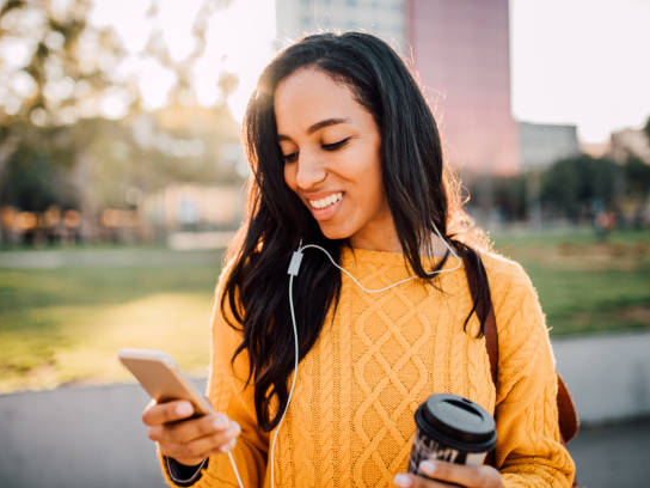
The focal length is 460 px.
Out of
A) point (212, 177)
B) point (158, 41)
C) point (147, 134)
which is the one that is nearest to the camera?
point (158, 41)

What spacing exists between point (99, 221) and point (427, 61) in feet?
85.9

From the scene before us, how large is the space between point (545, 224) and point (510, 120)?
3956cm

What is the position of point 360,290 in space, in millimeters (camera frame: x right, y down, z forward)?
(122, 159, 1577)

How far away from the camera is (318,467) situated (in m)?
1.39

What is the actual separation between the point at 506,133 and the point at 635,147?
341 inches

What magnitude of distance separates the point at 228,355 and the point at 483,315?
0.85 meters

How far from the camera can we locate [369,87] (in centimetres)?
151

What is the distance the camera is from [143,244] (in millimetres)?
24056

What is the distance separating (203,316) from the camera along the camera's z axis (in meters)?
6.56

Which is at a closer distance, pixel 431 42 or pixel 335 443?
pixel 335 443

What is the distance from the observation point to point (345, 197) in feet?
5.04

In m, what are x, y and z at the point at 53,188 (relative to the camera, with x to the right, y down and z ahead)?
(-17.65, -3.61, 29.62)

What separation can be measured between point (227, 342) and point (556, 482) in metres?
1.09

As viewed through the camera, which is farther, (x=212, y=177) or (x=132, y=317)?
(x=212, y=177)

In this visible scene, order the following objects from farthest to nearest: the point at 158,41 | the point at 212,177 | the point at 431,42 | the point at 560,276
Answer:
the point at 212,177
the point at 560,276
the point at 431,42
the point at 158,41

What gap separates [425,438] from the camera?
1.00m

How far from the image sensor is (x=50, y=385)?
157 inches

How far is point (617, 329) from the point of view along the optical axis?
18.4ft

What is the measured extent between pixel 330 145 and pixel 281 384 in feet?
2.58

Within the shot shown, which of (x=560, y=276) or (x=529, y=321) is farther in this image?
(x=560, y=276)

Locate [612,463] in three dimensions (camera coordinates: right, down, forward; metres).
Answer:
(2.35, 1.79, 3.72)

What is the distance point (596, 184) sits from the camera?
3201 cm
